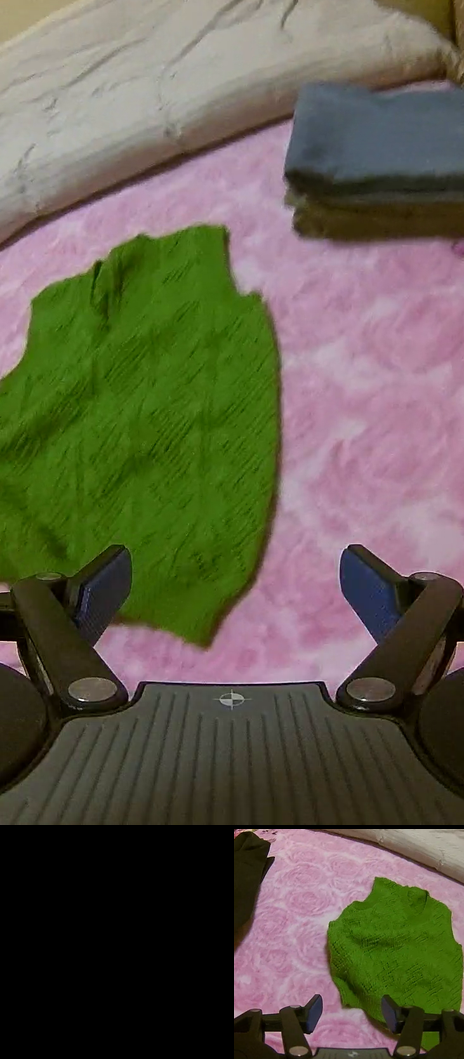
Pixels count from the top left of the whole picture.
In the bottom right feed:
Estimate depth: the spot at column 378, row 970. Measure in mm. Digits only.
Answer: 393
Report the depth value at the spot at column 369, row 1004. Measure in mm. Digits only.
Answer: 347
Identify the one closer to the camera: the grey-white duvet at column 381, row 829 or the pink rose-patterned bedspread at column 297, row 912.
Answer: pink rose-patterned bedspread
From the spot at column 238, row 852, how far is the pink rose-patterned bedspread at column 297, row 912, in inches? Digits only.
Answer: 9.9
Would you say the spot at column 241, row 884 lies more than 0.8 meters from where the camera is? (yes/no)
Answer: No
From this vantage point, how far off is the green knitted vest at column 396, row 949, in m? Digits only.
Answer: 0.433
